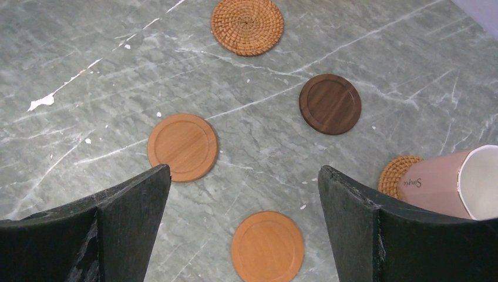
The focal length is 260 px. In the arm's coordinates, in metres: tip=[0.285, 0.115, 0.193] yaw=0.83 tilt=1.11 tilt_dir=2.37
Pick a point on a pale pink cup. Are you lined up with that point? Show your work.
Pale pink cup: pixel (448, 184)
Going straight down, the gripper lands at: (238, 188)
Error right in the image ~ 0.197 m
Error up in the image ~ 0.000 m
Image right, in the arm's axes = (cos(yaw), sin(yaw)) = (cos(0.83), sin(0.83)) = (0.675, 0.738)
Image up, in the arm's axes = (-sin(yaw), cos(yaw)) = (-0.738, 0.675)
Move = error right * image right + error up * image up = 0.197 * (0.675, 0.738) + 0.000 * (-0.738, 0.675) = (0.133, 0.145) m
Goal = tip + move = (0.285, 0.115) + (0.133, 0.145) = (0.418, 0.260) m
Length of the move = sqrt(0.133**2 + 0.145**2) = 0.197 m
Lined up (within 0.02 m)? 0.197 >= 0.02, so no
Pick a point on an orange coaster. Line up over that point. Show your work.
Orange coaster: pixel (266, 243)
Going straight down, the gripper lands at: (238, 188)
Error right in the image ~ 0.035 m
Error up in the image ~ -0.067 m
Image right, in the arm's axes = (cos(yaw), sin(yaw)) = (cos(0.83), sin(0.83)) = (0.675, 0.738)
Image up, in the arm's axes = (-sin(yaw), cos(yaw)) = (-0.738, 0.675)
Move = error right * image right + error up * image up = 0.035 * (0.675, 0.738) + (-0.067) * (-0.738, 0.675) = (0.073, -0.019) m
Goal = tip + move = (0.285, 0.115) + (0.073, -0.019) = (0.358, 0.096) m
Length of the move = sqrt(0.073**2 + (-0.019)**2) = 0.075 m
Lined up before the move (within 0.02 m)? 0.075 >= 0.02, so no
